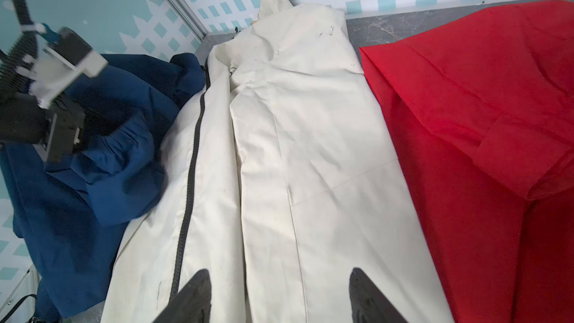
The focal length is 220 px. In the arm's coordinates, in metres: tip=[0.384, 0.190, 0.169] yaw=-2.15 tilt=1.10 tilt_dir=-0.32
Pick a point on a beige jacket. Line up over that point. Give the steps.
Beige jacket: pixel (311, 142)
Where the gripper would land: (342, 300)
Error right in the image ≈ -0.010 m
Error up in the image ≈ 0.141 m
Image right, in the arm's axes = (cos(yaw), sin(yaw)) = (cos(-2.15), sin(-2.15)) = (-0.547, -0.837)
Image up, in the arm's axes = (-sin(yaw), cos(yaw)) = (0.837, -0.547)
Move = error right × image right + error up × image up = -0.010 × (-0.547, -0.837) + 0.141 × (0.837, -0.547) = (0.123, -0.069) m
New position = tip + move = (0.384, 0.190) + (0.123, -0.069) = (0.507, 0.121) m
Length of the move = √(0.123² + (-0.069)²) = 0.141 m
Already lined up (within 0.02 m)? 0.141 ≥ 0.02, so no
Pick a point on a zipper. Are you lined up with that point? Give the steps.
Zipper: pixel (194, 157)
Where the gripper would land: (342, 300)
Error right in the image ≈ -0.181 m
Error up in the image ≈ 0.166 m
Image right, in the arm's axes = (cos(yaw), sin(yaw)) = (cos(-2.15), sin(-2.15)) = (-0.547, -0.837)
Image up, in the arm's axes = (-sin(yaw), cos(yaw)) = (0.837, -0.547)
Move = error right × image right + error up × image up = -0.181 × (-0.547, -0.837) + 0.166 × (0.837, -0.547) = (0.238, 0.061) m
New position = tip + move = (0.384, 0.190) + (0.238, 0.061) = (0.622, 0.251) m
Length of the move = √(0.238² + 0.061²) = 0.246 m
Lined up (within 0.02 m)? 0.246 ≥ 0.02, so no
